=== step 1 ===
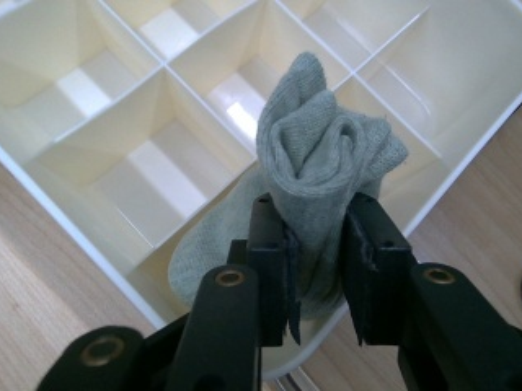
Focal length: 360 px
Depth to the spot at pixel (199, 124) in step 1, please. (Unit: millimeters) 178 mm.
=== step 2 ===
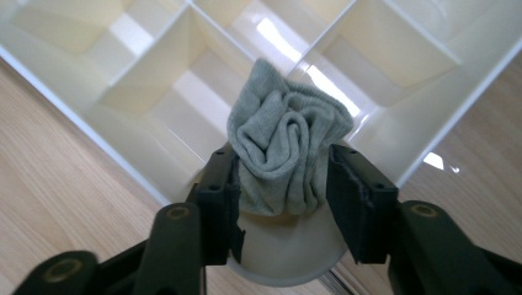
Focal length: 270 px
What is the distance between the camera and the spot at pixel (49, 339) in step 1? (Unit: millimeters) It's roughly 168 mm from the lens.
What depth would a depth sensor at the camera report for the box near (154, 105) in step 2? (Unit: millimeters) The camera is 169 mm from the box near (154, 105) in step 2.
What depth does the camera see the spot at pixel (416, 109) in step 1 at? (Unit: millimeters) Roughly 214 mm.
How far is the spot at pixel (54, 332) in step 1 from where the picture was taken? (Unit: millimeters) Roughly 169 mm.
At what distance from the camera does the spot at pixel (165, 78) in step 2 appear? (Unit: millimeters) About 157 mm from the camera.
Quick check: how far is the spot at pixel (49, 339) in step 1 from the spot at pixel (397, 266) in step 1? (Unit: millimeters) Approximately 167 mm.
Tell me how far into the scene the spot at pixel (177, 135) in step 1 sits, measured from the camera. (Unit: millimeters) The camera is 196 mm from the spot at pixel (177, 135) in step 1.
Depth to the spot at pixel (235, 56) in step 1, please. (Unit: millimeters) Roughly 193 mm.
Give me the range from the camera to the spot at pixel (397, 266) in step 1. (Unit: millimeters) 70 mm, roughly.
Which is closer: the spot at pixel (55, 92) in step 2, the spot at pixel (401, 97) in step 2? the spot at pixel (55, 92) in step 2
